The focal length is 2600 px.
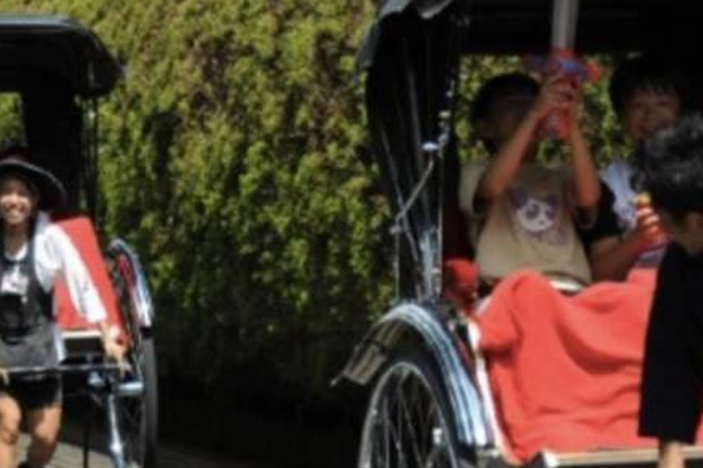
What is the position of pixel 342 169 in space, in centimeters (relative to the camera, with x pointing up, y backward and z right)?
(30, -1200, -4)

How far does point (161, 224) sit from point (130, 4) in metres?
1.74

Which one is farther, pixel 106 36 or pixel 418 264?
pixel 106 36

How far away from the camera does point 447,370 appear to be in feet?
21.0

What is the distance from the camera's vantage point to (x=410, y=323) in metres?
6.71

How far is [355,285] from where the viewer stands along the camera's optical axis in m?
11.9

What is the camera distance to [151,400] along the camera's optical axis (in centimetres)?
1163

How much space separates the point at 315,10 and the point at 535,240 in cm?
529

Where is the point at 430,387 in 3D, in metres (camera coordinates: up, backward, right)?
(-0.39, -6.51, 0.20)

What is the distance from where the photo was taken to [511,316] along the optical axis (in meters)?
6.72

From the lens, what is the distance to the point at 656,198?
571 cm

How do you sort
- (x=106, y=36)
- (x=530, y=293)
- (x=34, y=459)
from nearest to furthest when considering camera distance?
(x=530, y=293)
(x=34, y=459)
(x=106, y=36)

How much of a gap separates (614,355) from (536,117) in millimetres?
910

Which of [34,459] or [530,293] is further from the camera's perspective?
[34,459]

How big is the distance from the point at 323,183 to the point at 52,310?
5.01 ft

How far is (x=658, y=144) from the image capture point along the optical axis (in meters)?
5.71

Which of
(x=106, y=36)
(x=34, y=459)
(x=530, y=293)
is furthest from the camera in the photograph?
(x=106, y=36)

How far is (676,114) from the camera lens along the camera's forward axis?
749 centimetres

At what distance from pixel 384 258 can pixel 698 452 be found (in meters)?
5.20

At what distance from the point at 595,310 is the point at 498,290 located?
0.91 ft

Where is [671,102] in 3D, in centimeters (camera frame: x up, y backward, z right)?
(38, -750, 92)

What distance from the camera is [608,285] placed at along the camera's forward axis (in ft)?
23.0
